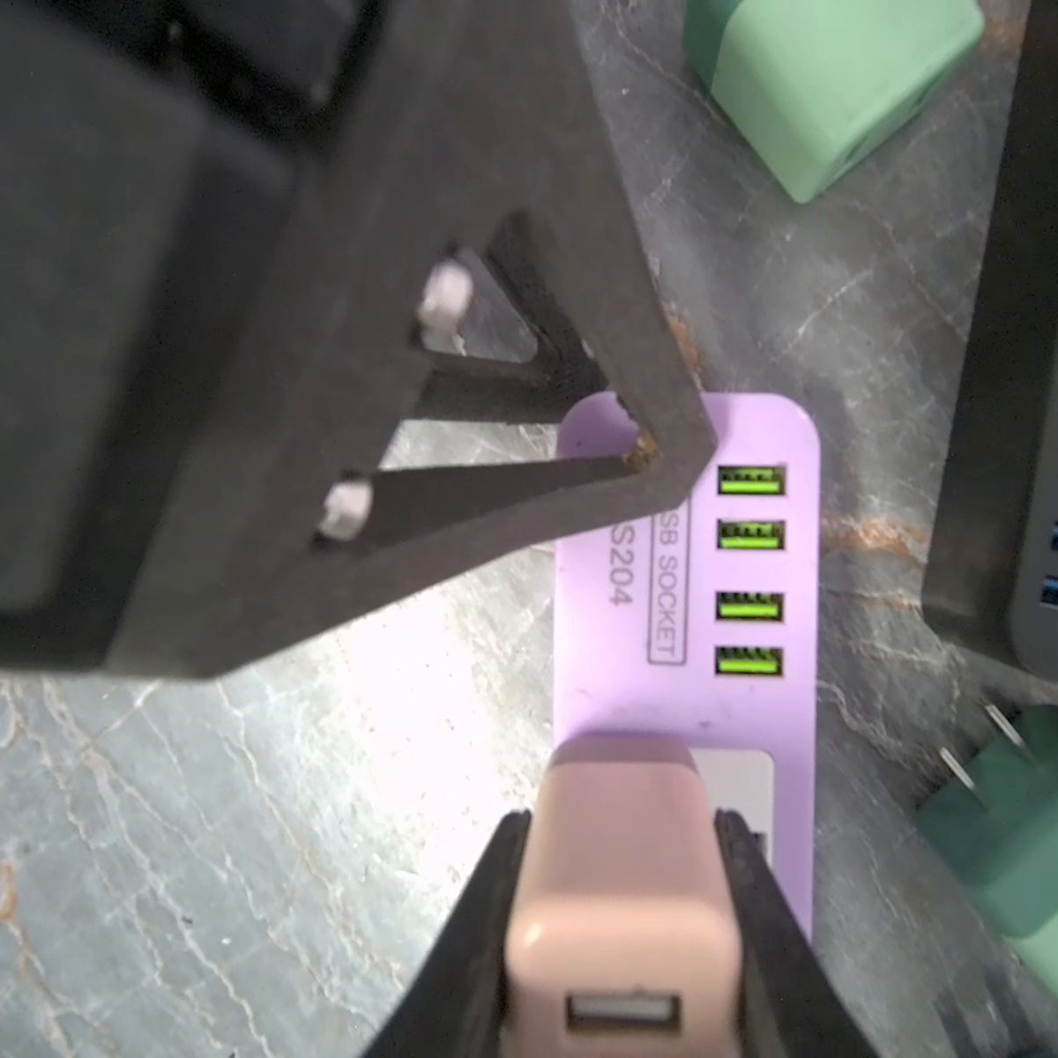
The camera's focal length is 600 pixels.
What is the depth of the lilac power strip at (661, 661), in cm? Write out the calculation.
Real size: about 4.7 cm
Opposite edges: (555, 660), (815, 664)
Size in the image = sqrt((815 - 555)^2 + (664 - 660)^2) = 260 px
Depth = focal length * real size / size in the image = 600 * 4.7 / 260 = 10.8 cm
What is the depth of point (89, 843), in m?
0.147
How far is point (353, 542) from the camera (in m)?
0.064
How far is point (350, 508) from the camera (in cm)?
6.1
